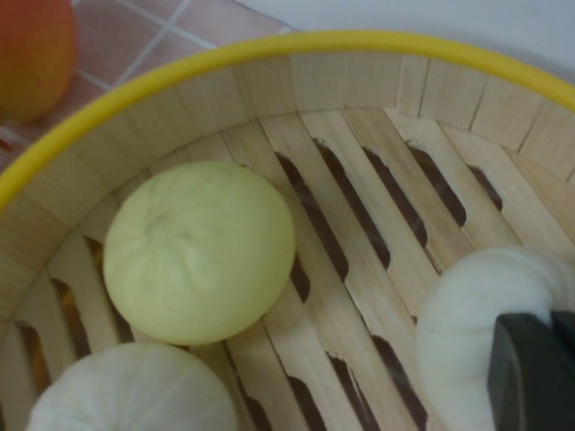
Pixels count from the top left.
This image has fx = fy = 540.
- how far away is the spot at pixel (341,109) from the camera in this shot
In meters, please. Format: JSON
- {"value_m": 0.19}
- How far is the spot at pixel (497,114) from me, looking through this camera? In meters, please. Format: JSON
- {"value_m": 0.17}
- Along the viewing direction, how far away is the spot at pixel (361,92)? In meters, please. Format: JSON
- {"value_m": 0.19}
- For my depth test, please say which of the spot at pixel (142,357) and the spot at pixel (480,111) is the farther object. Format: JSON
- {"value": "spot at pixel (480,111)"}
- How far from the camera would you say the spot at pixel (185,45) is? In meters, please. Format: JSON
- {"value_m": 0.22}
- Report the depth value at the spot at pixel (274,65). In meters, please. Format: JSON
- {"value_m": 0.18}
